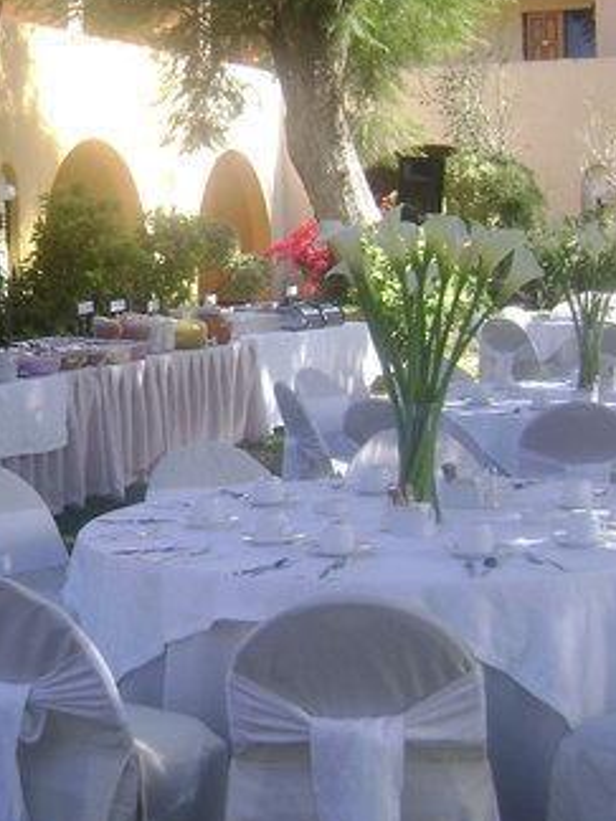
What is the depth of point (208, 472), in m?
5.55
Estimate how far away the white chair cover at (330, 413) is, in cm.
766.4
